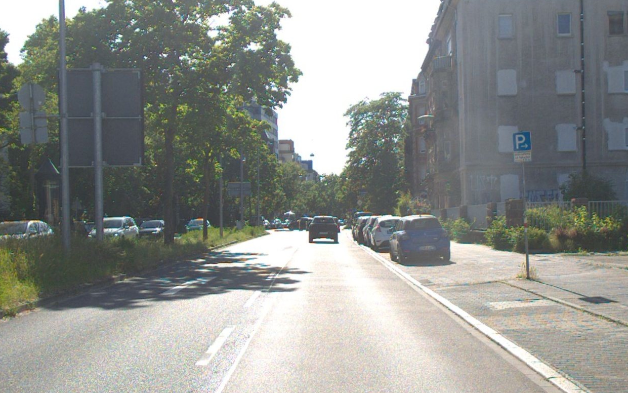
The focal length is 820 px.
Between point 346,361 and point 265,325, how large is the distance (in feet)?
9.45

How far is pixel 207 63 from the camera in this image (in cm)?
3101

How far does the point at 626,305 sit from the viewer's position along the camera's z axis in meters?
12.7

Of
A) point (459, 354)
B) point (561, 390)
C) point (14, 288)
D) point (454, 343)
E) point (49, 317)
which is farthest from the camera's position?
point (14, 288)

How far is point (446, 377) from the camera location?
802cm

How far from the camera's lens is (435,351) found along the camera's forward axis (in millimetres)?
9423

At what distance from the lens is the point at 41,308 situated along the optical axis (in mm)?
13852

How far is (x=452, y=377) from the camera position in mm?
7993

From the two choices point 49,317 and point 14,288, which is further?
point 14,288

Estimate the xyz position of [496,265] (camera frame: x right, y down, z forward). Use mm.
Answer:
(5276, 1899, 23446)

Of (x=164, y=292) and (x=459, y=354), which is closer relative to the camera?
(x=459, y=354)

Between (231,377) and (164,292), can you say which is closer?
(231,377)

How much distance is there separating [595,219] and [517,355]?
67.4 feet

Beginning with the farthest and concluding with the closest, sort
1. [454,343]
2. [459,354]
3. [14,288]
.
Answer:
1. [14,288]
2. [454,343]
3. [459,354]

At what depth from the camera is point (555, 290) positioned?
15.6m

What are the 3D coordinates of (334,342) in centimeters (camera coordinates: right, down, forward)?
(25, 170, 995)

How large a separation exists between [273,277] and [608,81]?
41153mm

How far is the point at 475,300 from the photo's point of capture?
48.9ft

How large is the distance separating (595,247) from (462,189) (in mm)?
28665

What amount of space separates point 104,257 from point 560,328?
39.7 ft

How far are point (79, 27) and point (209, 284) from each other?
13.1m

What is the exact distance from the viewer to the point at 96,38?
1177 inches

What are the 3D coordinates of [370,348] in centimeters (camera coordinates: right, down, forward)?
(67, 172, 965)
